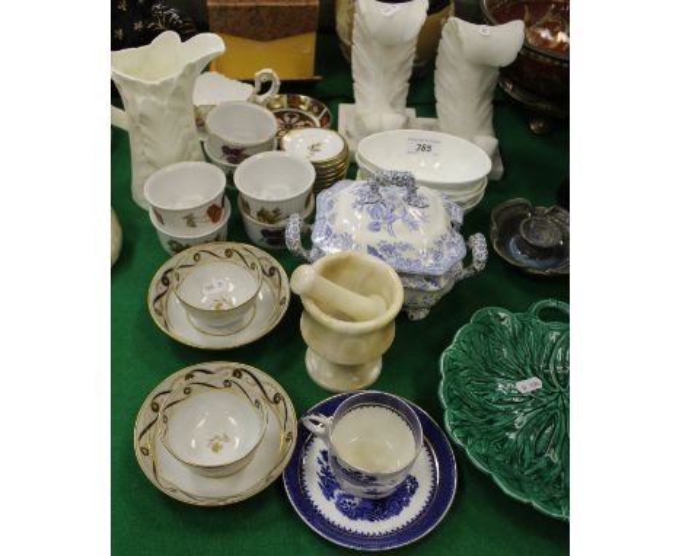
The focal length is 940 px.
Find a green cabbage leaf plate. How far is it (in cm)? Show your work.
Position in the image: (512, 402)
Endpoints: (497, 309), (535, 507)
Size in pixels = √((535 - 497)² + (507 - 309)²) = 202 px
Actual size ≈ 18.8 cm
Depth = focal length × actual size / size in pixels = 940 × 18.8 / 202 = 87.5 cm
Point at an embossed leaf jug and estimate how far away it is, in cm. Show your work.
Position in the image: (161, 101)
Endpoints: (140, 205), (174, 32)
Size in pixels = √((174 - 140)² + (205 - 32)²) = 176 px
Actual size ≈ 18.6 cm
Depth = focal length × actual size / size in pixels = 940 × 18.6 / 176 = 99.3 cm
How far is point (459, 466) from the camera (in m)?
0.857
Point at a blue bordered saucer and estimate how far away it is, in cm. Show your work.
Position in the image: (367, 513)
Endpoints: (284, 488), (453, 494)
Size in pixels = √((453 - 284)² + (494 - 488)²) = 169 px
Actual size ≈ 14.5 cm
Depth = focal length × actual size / size in pixels = 940 × 14.5 / 169 = 80.7 cm
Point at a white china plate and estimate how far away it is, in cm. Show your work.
Position in the image: (230, 483)
Endpoints: (137, 462), (296, 424)
Size in pixels = √((296 - 137)² + (462 - 424)²) = 163 px
Actual size ≈ 14.1 cm
Depth = focal length × actual size / size in pixels = 940 × 14.1 / 163 = 81.3 cm
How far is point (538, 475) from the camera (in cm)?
83.3
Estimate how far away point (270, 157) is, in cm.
103.6
